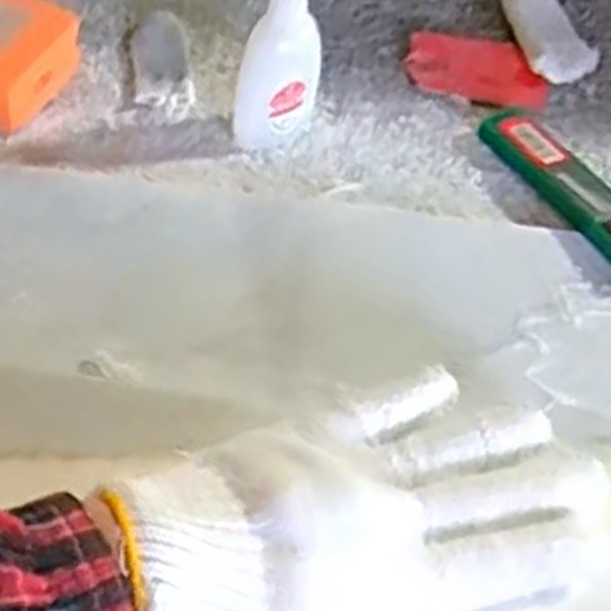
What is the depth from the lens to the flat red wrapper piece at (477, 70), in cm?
50.5
